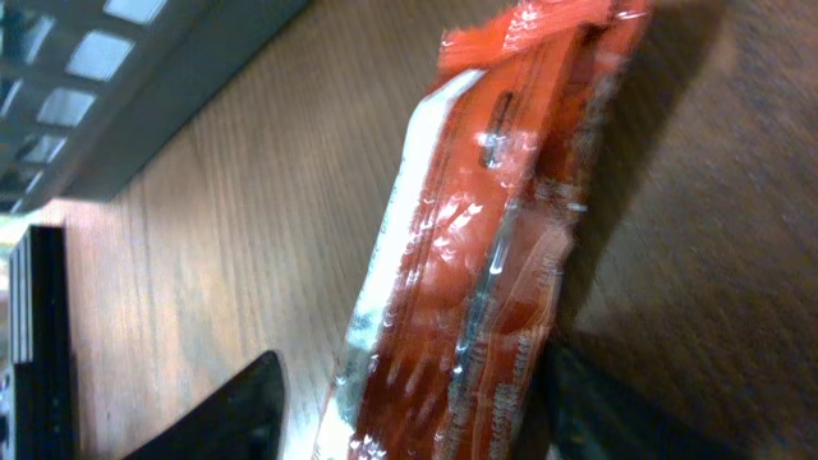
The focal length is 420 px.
Robot, is the large grey slatted basket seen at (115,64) under 10 centimetres from your finger tips? Return JSON.
Answer: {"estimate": false}
